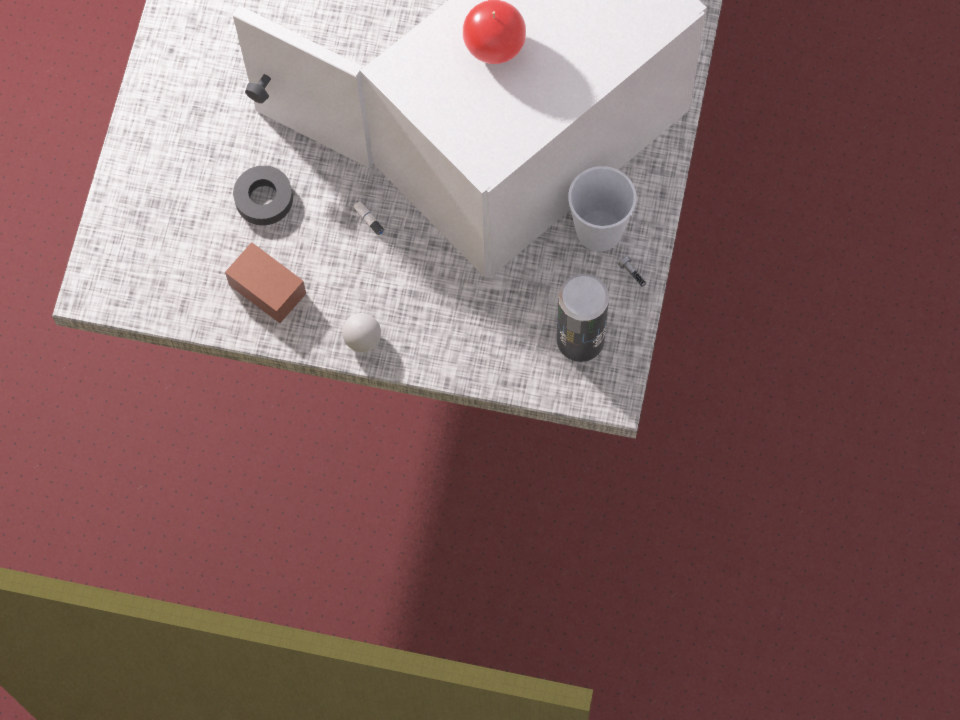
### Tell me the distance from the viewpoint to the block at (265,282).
245 centimeters

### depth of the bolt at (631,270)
247 centimeters

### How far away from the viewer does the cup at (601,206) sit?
250 centimeters

